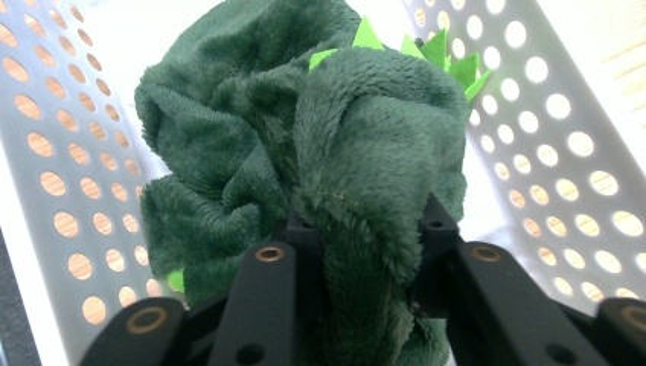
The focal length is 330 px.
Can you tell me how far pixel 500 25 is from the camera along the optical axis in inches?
4.57

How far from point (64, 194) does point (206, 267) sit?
53 millimetres

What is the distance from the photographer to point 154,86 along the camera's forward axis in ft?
0.437

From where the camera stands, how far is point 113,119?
0.154 m

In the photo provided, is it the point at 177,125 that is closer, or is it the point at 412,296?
the point at 412,296

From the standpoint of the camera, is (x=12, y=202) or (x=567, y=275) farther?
(x=567, y=275)

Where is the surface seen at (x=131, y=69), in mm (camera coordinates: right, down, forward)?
(-102, -60, 174)

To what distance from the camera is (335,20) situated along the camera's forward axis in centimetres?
11.3

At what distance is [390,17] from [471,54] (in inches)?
2.27

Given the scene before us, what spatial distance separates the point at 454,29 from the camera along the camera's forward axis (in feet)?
0.459

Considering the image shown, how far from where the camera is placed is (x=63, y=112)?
0.123m

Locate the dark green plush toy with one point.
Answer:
[305,166]

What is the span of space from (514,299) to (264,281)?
0.148 feet

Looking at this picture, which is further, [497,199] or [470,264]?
[497,199]

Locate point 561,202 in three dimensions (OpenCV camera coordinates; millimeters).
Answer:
(90, 7, 124)

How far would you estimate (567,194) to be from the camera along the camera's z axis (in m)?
0.120

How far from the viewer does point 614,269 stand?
4.50 inches

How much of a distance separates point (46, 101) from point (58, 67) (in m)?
0.023
